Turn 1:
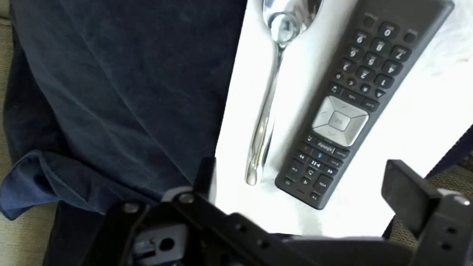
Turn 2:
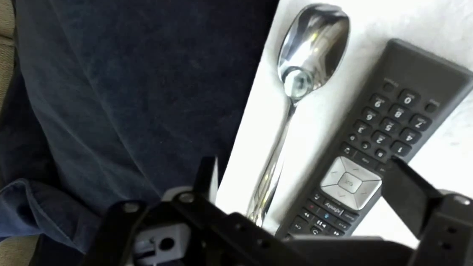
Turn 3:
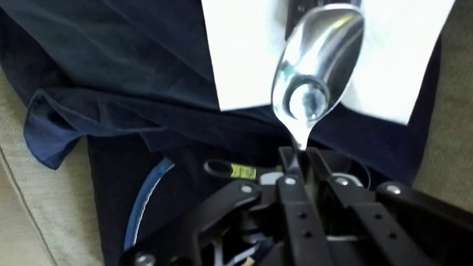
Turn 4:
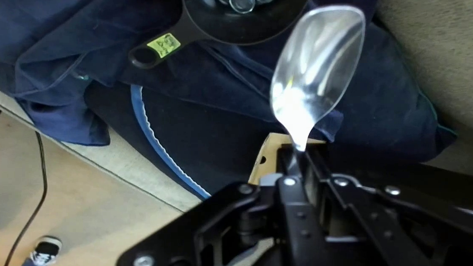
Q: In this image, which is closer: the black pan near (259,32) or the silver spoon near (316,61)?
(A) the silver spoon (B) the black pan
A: (A) the silver spoon
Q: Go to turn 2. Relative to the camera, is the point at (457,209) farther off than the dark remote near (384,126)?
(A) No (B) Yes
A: (A) No
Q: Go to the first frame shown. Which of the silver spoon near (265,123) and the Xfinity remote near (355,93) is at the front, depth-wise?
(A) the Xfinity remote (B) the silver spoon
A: (A) the Xfinity remote
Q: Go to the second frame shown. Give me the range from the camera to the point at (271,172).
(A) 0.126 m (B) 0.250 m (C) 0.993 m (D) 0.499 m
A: (B) 0.250 m
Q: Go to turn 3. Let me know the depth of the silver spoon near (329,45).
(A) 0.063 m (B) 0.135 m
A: (B) 0.135 m
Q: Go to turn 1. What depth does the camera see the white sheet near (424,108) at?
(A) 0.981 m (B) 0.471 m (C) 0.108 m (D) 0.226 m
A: (D) 0.226 m
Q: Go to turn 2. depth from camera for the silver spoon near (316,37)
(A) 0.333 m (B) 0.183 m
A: (B) 0.183 m
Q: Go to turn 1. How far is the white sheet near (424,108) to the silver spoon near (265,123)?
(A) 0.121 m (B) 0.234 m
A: (A) 0.121 m
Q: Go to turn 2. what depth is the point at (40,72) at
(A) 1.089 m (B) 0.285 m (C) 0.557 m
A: (B) 0.285 m
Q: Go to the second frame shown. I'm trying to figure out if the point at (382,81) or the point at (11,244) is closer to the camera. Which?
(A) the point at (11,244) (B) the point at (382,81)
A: (B) the point at (382,81)
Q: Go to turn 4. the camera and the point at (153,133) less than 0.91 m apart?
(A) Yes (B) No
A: (A) Yes
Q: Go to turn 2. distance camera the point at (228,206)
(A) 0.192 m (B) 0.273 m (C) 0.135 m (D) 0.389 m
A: (B) 0.273 m
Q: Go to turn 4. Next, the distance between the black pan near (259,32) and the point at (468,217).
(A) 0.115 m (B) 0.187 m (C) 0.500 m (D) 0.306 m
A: (B) 0.187 m
